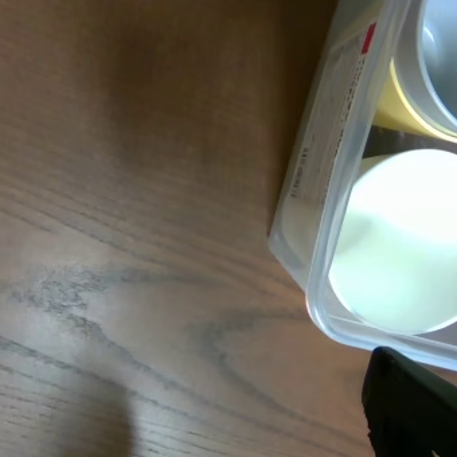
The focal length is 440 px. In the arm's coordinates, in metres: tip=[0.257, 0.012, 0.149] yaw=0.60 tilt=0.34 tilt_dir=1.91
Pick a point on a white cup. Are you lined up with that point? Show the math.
White cup: pixel (421, 246)
Going straight down, the gripper lands at: (145, 238)
Gap right in the image: about 0.123 m
Gap up in the image: about 0.008 m
Image right, in the arm's axes = (cos(yaw), sin(yaw)) = (cos(0.60), sin(0.60)) = (0.825, 0.565)
Image up, in the arm's axes = (-sin(yaw), cos(yaw)) = (-0.565, 0.825)
Move = gap right * image right + gap up * image up = 0.123 * (0.825, 0.565) + 0.008 * (-0.565, 0.825) = (0.097, 0.076) m
Goal = tip + move = (0.257, 0.012) + (0.097, 0.076) = (0.354, 0.088) m
Distance to move = sqrt(0.097^2 + 0.076^2) = 0.123 m
Lined up (within 0.02 m)? 0.123 >= 0.02, so no
